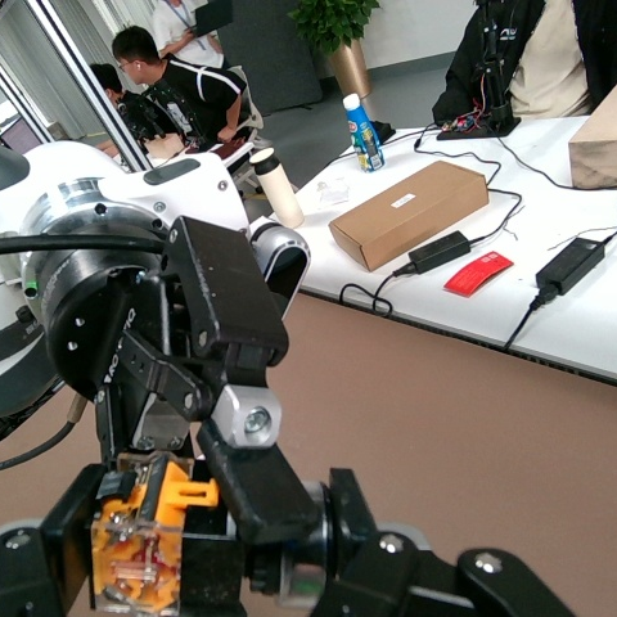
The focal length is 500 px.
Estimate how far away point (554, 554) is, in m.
0.517
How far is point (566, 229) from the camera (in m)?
0.885
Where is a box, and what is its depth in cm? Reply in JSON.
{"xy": [415, 208], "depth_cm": 104.2}
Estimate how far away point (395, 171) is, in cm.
135.6
